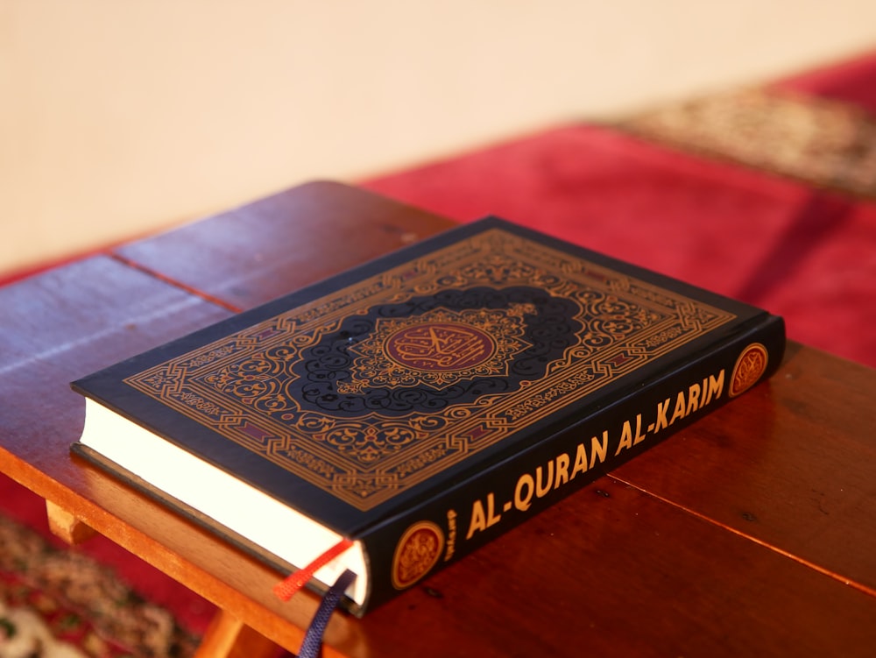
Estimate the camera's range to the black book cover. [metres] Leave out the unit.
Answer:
0.694
